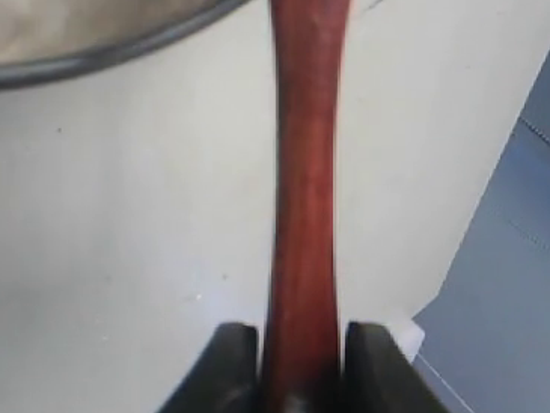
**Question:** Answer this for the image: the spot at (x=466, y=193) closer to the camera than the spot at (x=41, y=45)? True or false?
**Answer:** False

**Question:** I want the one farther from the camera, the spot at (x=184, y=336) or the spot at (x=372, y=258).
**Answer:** spot at (x=372, y=258)

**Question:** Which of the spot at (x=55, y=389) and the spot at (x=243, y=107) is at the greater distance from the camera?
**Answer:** spot at (x=55, y=389)

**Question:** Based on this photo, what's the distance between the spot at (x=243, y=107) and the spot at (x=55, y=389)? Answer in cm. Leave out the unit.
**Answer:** 14.1

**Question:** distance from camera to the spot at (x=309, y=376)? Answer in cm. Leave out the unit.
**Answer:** 10.3

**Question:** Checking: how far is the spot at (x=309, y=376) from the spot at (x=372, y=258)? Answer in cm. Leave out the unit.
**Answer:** 37.9

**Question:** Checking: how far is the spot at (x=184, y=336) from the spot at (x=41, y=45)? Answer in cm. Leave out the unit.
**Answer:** 27.0

